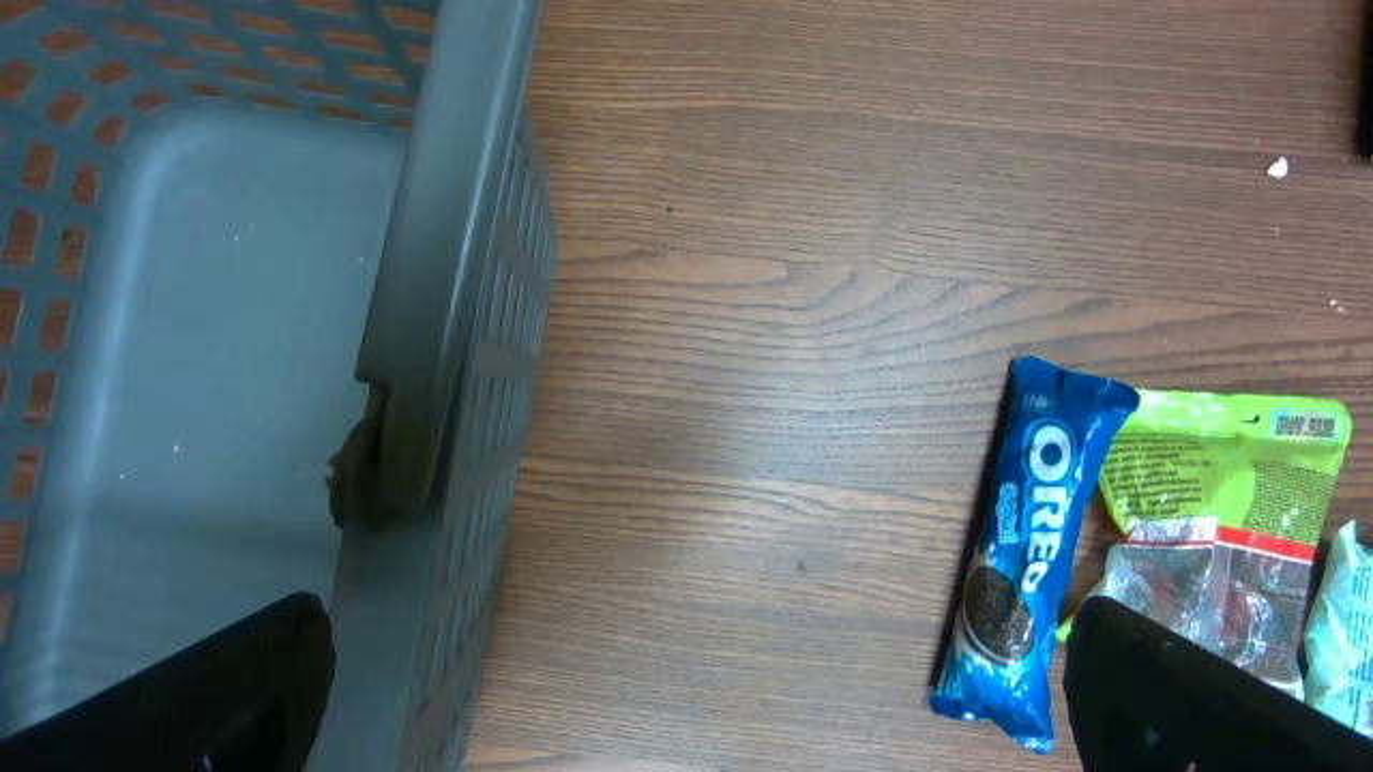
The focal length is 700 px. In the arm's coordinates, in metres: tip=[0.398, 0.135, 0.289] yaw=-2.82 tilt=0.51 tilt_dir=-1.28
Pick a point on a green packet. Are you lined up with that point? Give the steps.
Green packet: at (1223, 462)
Where the gripper would land: (675, 475)
Error right in the picture ≈ 0.286 m
Error up in the picture ≈ 0.013 m
Picture right, in the arm's axes = (cos(yaw), sin(yaw)) = (cos(-2.82), sin(-2.82)) = (-0.949, -0.316)
Picture up, in the arm's axes = (-sin(yaw), cos(yaw)) = (0.316, -0.949)
Move = error right × picture right + error up × picture up = 0.286 × (-0.949, -0.316) + 0.013 × (0.316, -0.949) = (-0.267, -0.103) m
Goal = tip + move = (0.398, 0.135) + (-0.267, -0.103) = (0.131, 0.032) m
Length of the move = √((-0.267)² + (-0.103)²) = 0.286 m
Lined up (within 0.02 m)? 0.286 ≥ 0.02, so no
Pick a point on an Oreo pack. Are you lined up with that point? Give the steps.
Oreo pack: at (1069, 408)
Where the gripper would land: (675, 475)
Error right in the picture ≈ 0.203 m
Error up in the picture ≈ 0.040 m
Picture right, in the arm's axes = (cos(yaw), sin(yaw)) = (cos(-2.82), sin(-2.82)) = (-0.949, -0.316)
Picture up, in the arm's axes = (-sin(yaw), cos(yaw)) = (0.316, -0.949)
Move = error right × picture right + error up × picture up = 0.203 × (-0.949, -0.316) + 0.040 × (0.316, -0.949) = (-0.180, -0.102) m
Goal = tip + move = (0.398, 0.135) + (-0.180, -0.102) = (0.218, 0.033) m
Length of the move = √((-0.180)² + (-0.102)²) = 0.207 m
Lined up (within 0.02 m)? 0.207 ≥ 0.02, so no
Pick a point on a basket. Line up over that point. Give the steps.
Basket: at (279, 260)
Where the gripper would land: (675, 475)
Error right in the picture ≈ -0.211 m
Error up in the picture ≈ 0.113 m
Picture right, in the arm's axes = (cos(yaw), sin(yaw)) = (cos(-2.82), sin(-2.82)) = (-0.949, -0.316)
Picture up, in the arm's axes = (-sin(yaw), cos(yaw)) = (0.316, -0.949)
Move = error right × picture right + error up × picture up = -0.211 × (-0.949, -0.316) + 0.113 × (0.316, -0.949) = (0.236, -0.041) m
Goal = tip + move = (0.398, 0.135) + (0.236, -0.041) = (0.634, 0.094) m
Length of the move = √(0.236² + (-0.041)²) = 0.240 m
Lined up already (within 0.02 m)? 0.240 ≥ 0.02, so no
